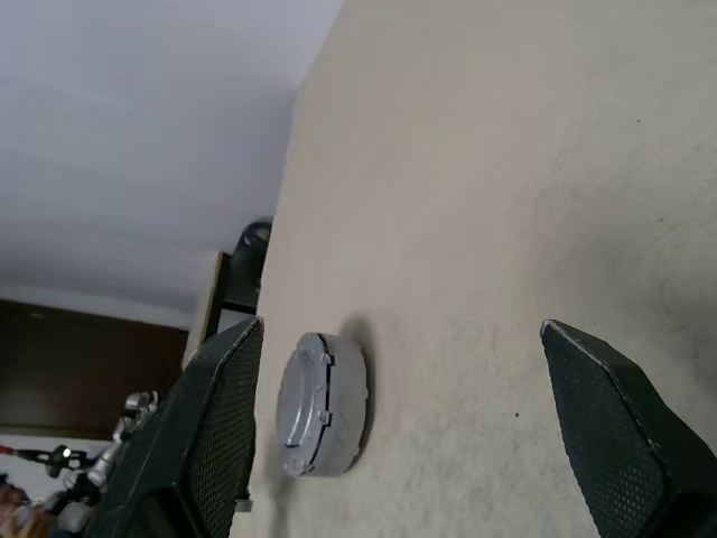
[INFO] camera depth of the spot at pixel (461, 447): 17.8 cm
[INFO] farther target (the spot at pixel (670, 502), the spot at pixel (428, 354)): the spot at pixel (428, 354)
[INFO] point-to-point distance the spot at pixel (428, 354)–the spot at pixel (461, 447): 4.8 cm
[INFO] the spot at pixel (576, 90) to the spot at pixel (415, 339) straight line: 13.2 cm
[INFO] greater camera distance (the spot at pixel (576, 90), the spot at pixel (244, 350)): the spot at pixel (576, 90)
